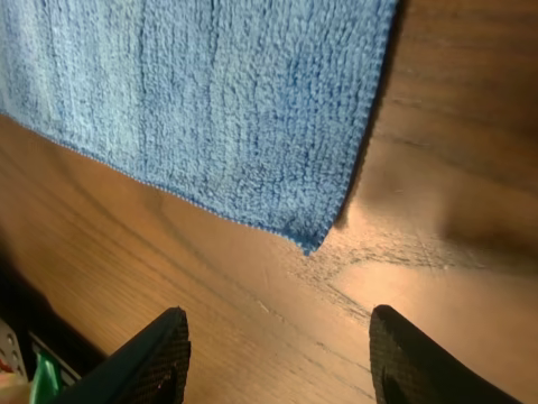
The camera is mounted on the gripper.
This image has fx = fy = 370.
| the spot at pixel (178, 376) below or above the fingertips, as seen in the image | Below. |
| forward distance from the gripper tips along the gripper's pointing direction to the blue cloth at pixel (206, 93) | 72 mm. |
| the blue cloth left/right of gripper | Left. |
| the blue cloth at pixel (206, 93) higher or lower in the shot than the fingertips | Higher. |
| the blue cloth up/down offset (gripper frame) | Up: 50 mm. |
